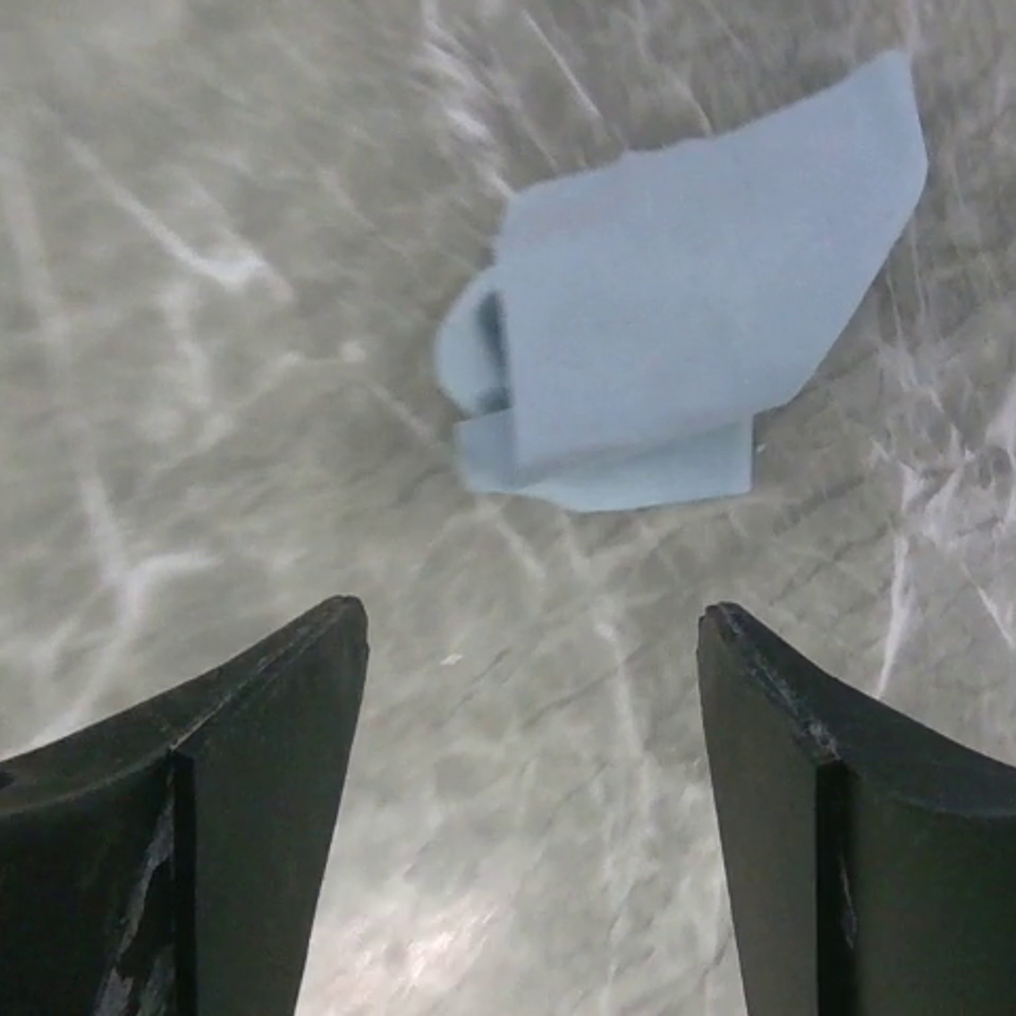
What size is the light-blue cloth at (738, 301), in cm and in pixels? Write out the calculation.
True span ≈ 9.3 cm
Endpoints: (459, 406), (893, 243)
Apparent span = √((893 − 459)² + (406 − 243)²) = 464 px
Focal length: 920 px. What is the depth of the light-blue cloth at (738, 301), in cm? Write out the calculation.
Distance from the camera = focal length × true span / apparent span = 920 × 9.3 / 464 = 18.4 cm
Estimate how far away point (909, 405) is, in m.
0.203
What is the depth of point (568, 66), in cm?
19.3
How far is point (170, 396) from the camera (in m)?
0.197
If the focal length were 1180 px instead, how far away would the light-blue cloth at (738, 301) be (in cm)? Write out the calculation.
Distance from the camera = focal length × true span / apparent span = 1180 × 9.3 / 464 = 23.7 cm
